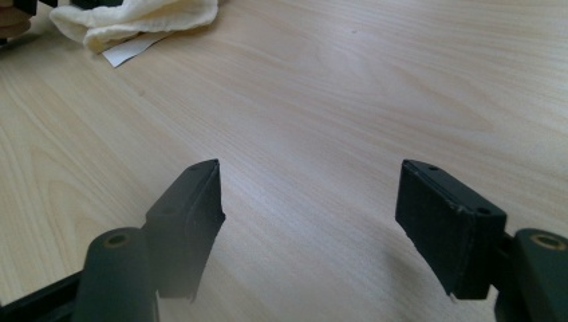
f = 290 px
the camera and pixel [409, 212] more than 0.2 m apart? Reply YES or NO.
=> NO
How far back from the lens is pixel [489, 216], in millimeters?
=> Approx. 64 mm
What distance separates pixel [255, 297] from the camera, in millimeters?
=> Approx. 118 mm
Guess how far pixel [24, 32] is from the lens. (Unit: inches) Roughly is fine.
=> Approx. 13 in
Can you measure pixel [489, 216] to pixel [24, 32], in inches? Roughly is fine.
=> Approx. 18 in
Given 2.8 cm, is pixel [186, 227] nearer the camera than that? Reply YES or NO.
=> NO
